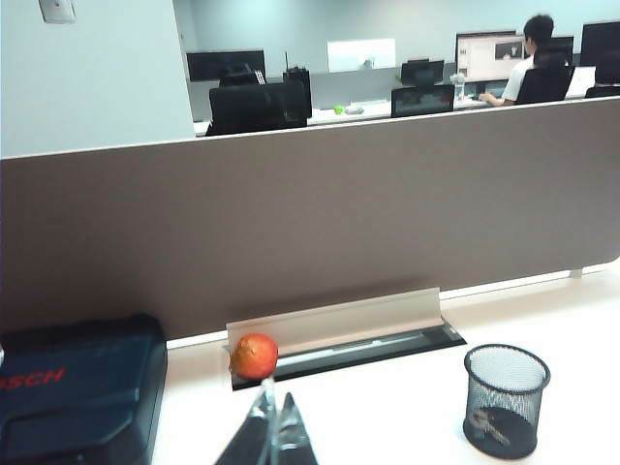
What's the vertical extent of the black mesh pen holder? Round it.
I'd say 4 inches.
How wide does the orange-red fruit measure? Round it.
It measures about 3 inches.
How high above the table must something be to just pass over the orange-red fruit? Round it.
Its top is 2 inches up.
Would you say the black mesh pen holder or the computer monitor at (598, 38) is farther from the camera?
The computer monitor is the more distant one.
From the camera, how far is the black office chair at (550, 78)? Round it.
The black office chair at (550, 78) sits about 115 inches away.
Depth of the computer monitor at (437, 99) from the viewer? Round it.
The computer monitor at (437, 99) sits about 121 inches away.
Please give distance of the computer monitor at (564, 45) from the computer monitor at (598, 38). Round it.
It's about 18 inches.
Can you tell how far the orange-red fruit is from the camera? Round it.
Approximately 26 inches.
